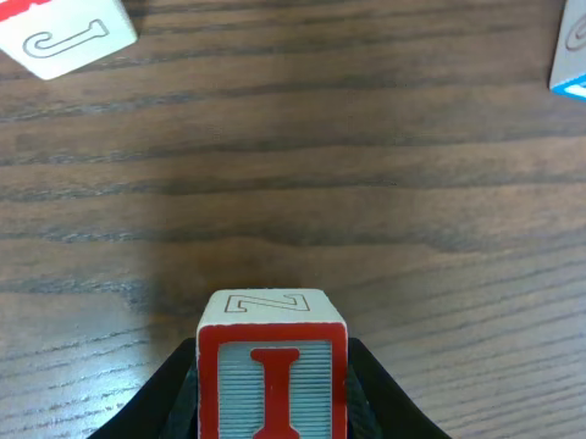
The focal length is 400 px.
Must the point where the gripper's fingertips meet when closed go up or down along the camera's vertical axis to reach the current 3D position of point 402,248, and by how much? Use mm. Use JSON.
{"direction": "up", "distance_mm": 25}

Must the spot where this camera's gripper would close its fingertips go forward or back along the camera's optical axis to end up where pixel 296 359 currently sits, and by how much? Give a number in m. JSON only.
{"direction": "back", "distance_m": 0.017}

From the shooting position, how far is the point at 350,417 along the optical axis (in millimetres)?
79

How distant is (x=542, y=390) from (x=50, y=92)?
0.576ft

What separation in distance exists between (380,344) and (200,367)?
0.214ft

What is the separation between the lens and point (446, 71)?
0.412 feet

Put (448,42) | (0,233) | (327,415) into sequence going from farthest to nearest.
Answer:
(448,42), (0,233), (327,415)

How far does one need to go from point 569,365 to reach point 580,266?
32 mm

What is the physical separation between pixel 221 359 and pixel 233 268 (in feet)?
0.137

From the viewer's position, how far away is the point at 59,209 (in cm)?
10.8

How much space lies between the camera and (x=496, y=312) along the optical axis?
0.421 feet

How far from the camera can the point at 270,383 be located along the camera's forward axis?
3.05 inches

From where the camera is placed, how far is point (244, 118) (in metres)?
0.116

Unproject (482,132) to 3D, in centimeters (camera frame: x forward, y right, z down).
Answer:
(12.7, 5.9, -2.7)

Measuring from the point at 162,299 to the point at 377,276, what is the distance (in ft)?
0.211

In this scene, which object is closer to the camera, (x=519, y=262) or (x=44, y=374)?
(x=44, y=374)

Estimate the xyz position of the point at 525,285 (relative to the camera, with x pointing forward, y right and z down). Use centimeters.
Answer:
(13.0, 7.4, 2.1)

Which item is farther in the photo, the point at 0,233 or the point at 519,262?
the point at 519,262

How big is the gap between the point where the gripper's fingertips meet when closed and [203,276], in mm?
32

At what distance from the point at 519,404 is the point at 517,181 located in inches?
2.80

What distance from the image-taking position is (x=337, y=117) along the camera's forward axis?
12.0 cm

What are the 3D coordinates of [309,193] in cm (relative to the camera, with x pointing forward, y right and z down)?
(11.9, 0.5, -0.8)

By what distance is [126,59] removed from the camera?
11.1 cm

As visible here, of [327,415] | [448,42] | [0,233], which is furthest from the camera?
[448,42]

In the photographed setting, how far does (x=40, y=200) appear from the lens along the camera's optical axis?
0.352ft

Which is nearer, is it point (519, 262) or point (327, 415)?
point (327, 415)

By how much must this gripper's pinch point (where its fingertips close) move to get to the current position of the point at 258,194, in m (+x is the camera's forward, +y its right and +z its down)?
(0.022, -0.004, -0.041)
